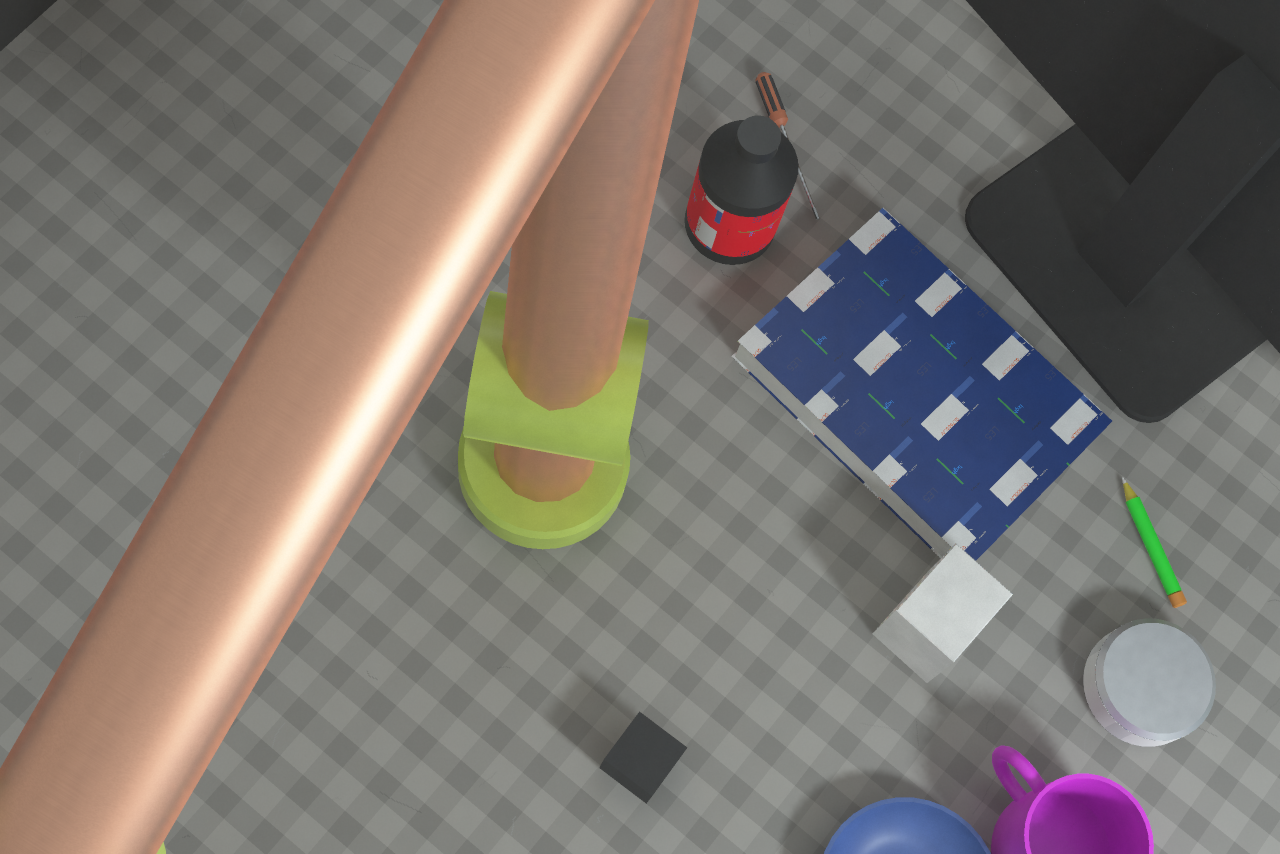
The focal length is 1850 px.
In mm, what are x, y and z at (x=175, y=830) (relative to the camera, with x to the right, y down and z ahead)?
(-304, 264, 1209)

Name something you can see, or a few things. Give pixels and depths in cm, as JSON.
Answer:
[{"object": "book", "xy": [920, 388], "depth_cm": 132.4}, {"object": "mug", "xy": [1066, 814], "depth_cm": 126.4}]

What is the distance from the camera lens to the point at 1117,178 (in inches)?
55.89

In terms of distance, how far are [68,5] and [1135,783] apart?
96.3 cm

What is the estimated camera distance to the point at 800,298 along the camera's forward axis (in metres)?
1.338

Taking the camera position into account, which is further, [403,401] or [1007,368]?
[1007,368]

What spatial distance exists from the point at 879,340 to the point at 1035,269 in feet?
0.481

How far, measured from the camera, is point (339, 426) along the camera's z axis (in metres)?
0.690

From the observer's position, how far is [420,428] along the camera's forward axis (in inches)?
51.68

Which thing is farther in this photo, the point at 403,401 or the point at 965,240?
the point at 965,240

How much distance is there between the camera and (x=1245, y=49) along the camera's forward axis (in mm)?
1148

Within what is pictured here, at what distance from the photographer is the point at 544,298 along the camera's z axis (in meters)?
0.978

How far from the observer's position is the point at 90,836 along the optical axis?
2.290 ft

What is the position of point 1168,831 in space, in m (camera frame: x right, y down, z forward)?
(0.363, 0.278, 1.271)

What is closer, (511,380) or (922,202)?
(511,380)

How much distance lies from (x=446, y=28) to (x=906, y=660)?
719 mm

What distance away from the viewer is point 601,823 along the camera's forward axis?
4.057 ft

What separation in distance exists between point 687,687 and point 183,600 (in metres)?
0.626
